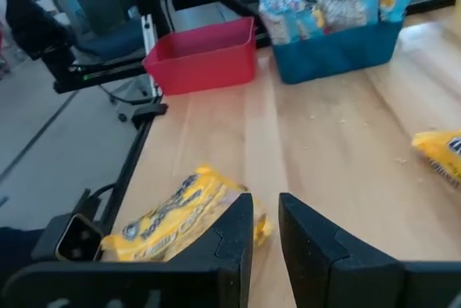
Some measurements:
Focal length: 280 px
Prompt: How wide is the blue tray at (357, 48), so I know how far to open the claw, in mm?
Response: approximately 58 mm

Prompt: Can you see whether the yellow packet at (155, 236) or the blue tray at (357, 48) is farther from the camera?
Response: the blue tray

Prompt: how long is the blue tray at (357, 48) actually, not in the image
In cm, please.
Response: approximately 17.6 cm

